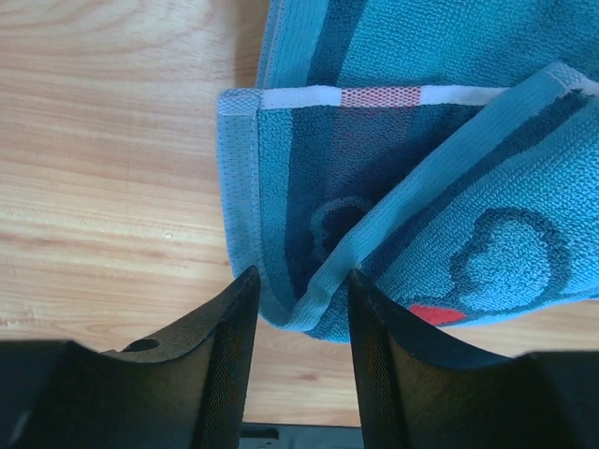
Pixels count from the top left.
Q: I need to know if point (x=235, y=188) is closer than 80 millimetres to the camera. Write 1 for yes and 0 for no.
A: 0
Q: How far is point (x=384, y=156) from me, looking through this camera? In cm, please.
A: About 14.0 centimetres.
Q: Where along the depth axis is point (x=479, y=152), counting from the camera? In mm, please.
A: About 126 millimetres.
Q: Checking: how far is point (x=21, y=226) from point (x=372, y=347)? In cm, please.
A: About 18.1 centimetres.
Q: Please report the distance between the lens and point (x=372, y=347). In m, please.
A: About 0.093 metres.
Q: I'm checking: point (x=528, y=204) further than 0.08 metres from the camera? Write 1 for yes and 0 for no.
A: 1
